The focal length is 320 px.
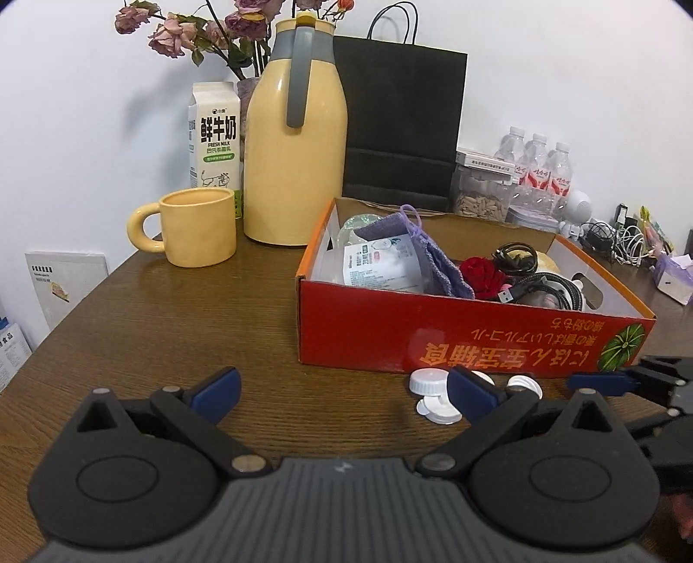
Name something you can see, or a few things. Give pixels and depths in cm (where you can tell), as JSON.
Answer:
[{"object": "desk clutter", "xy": [624, 236]}, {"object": "red box", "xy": [455, 333], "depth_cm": 20.7}, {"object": "white caps", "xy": [435, 396], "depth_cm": 20.0}]

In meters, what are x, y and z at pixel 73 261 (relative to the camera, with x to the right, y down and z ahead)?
(-0.792, -0.081, 0.700)

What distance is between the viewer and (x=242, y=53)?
0.408 m

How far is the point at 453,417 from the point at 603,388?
12.9 cm

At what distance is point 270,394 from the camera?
0.205 meters

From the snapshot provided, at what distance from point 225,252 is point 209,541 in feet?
1.197

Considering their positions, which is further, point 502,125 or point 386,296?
point 502,125

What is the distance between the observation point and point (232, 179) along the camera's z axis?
1.564ft

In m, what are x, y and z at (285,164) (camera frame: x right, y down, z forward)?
(-0.071, -0.152, 0.369)

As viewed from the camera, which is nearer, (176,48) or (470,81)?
(176,48)

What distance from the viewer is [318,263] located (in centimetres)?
24.7

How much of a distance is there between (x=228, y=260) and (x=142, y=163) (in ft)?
1.530

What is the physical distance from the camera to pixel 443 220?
0.398 metres

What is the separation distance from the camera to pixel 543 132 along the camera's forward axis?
0.562m

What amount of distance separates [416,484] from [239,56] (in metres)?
0.579

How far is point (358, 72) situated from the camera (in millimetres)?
445

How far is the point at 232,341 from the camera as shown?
9.73 inches

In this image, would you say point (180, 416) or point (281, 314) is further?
point (281, 314)
